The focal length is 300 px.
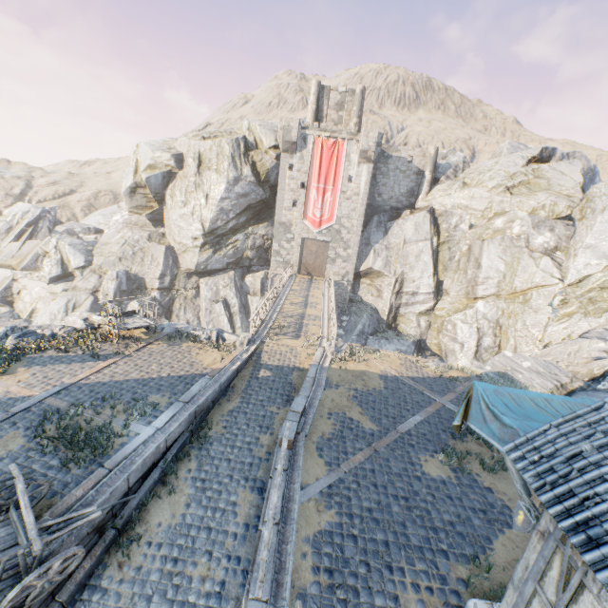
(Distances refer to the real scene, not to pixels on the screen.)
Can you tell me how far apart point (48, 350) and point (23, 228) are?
32.6 m

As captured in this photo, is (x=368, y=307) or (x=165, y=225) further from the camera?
(x=165, y=225)

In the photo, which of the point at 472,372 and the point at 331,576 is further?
the point at 472,372

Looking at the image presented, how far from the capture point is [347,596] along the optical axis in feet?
18.7

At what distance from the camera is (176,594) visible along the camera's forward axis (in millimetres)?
6805

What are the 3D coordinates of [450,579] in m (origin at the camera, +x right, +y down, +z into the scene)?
(2.99, 5.63, 6.20)

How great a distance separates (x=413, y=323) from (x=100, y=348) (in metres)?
25.5

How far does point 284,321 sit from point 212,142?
2428 centimetres

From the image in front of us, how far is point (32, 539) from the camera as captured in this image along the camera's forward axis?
480 cm

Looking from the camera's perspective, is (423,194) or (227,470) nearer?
(227,470)

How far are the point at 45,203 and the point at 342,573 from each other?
61.4 metres

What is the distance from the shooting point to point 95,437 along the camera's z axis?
8.22 metres

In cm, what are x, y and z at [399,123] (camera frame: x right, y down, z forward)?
(2198, -4167, 7000)

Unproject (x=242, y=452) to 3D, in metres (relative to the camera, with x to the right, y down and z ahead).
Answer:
(-2.03, 4.93, 10.07)

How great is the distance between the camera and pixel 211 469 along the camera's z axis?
31.0 ft

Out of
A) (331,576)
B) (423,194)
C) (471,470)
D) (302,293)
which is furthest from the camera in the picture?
(423,194)

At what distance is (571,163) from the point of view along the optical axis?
2797 cm

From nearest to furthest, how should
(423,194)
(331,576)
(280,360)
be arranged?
(331,576), (280,360), (423,194)

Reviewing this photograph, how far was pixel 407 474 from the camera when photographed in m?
8.67

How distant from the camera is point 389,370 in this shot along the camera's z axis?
14.5 metres

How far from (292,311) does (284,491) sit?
14.1 meters

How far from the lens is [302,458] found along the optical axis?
8.64 m

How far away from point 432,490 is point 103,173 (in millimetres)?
81604
